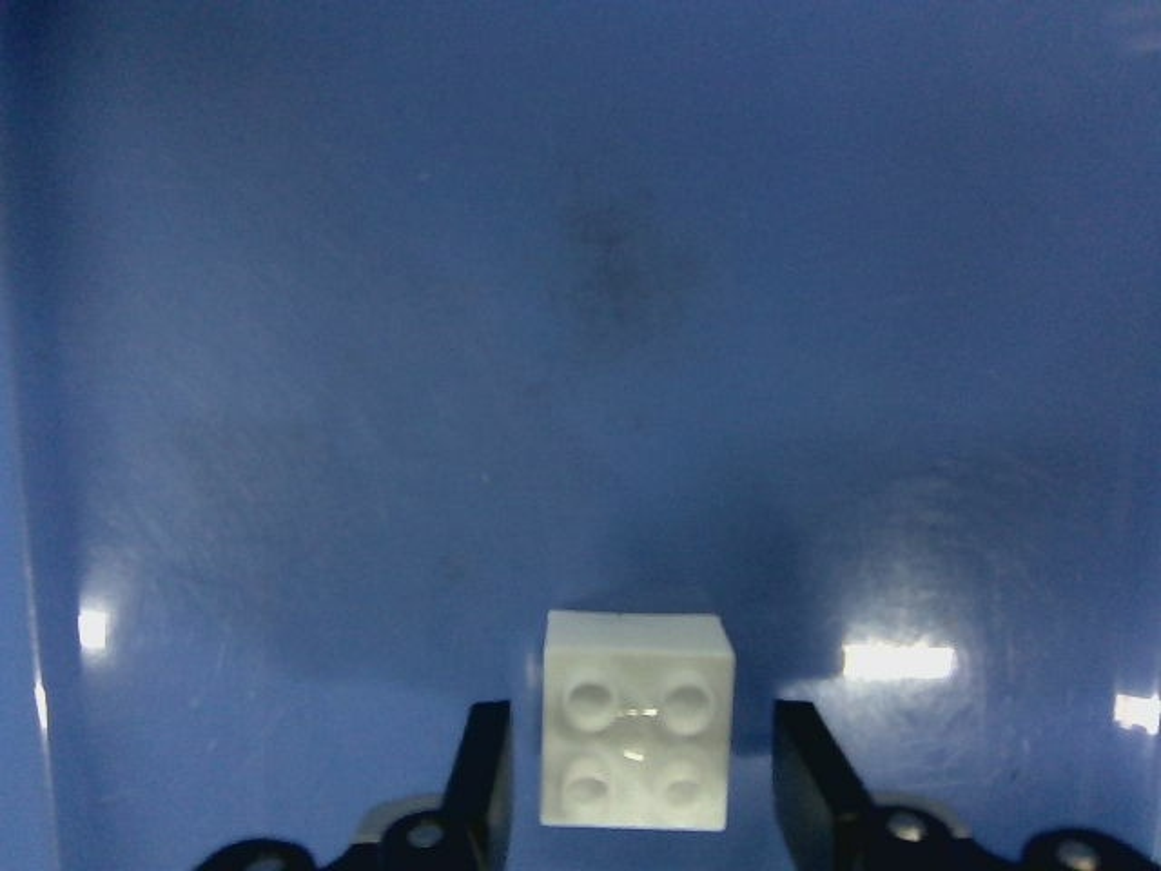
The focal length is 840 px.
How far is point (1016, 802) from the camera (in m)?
0.17
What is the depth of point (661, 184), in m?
0.15
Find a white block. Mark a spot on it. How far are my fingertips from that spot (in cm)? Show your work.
Where the fingertips would meet: at (650, 740), depth ≈ 16.0 cm
White block: at (639, 685), depth ≈ 14.3 cm
Ahead = object depth - fingertip depth = 14.3 - 16.0 = -1.7 cm
Right of the fingertips ≈ -0.3 cm
Down from the fingertips ≈ -1.6 cm
Distance = √(ahead² + right² + down²) = √((-1.7)² + (-0.3)² + (-1.6)²) = 2.4 cm
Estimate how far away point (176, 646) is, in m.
0.16
